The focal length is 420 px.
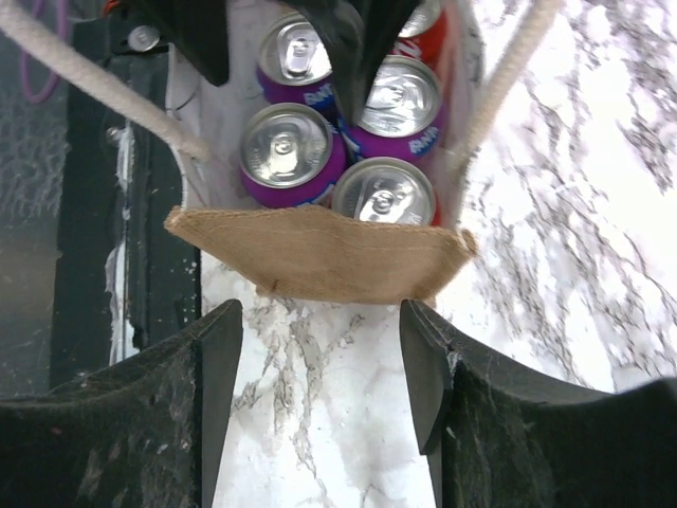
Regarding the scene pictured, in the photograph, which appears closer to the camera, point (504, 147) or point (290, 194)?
point (290, 194)

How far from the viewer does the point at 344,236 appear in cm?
19.1

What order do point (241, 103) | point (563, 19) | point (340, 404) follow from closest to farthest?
1. point (241, 103)
2. point (340, 404)
3. point (563, 19)

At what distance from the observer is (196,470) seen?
9.8 cm

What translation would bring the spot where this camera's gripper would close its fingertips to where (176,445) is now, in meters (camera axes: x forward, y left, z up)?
(-0.063, 0.028, -0.021)

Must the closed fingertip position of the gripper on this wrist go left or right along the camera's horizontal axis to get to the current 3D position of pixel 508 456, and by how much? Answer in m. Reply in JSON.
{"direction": "right", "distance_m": 0.032}

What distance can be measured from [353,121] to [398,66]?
66 mm

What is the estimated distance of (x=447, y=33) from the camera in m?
0.25

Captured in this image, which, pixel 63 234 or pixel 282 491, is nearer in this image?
pixel 282 491

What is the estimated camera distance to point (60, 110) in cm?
39.3

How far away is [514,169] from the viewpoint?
341 mm

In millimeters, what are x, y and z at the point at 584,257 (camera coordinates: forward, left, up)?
(318, -188, -1)

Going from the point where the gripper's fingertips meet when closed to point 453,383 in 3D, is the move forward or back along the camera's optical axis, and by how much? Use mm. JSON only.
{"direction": "back", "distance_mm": 61}

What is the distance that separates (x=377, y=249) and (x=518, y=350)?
0.574 feet

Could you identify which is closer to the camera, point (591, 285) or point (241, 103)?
point (241, 103)

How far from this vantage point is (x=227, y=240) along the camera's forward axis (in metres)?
0.21

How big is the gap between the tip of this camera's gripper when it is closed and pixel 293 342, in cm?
18.2

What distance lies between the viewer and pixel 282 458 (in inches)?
11.91

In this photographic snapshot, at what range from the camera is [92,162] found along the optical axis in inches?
14.79

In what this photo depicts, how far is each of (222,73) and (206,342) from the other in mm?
176

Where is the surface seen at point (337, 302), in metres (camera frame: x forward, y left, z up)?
(0.324, 0.002, -0.036)

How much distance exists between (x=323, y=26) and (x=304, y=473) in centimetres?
28.4

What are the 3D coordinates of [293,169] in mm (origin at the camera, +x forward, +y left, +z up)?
(232, 26, 48)

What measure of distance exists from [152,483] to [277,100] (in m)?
0.23

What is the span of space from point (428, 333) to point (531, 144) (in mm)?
295

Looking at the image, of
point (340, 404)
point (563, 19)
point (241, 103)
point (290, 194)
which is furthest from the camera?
point (563, 19)

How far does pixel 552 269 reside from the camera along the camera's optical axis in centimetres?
31.8
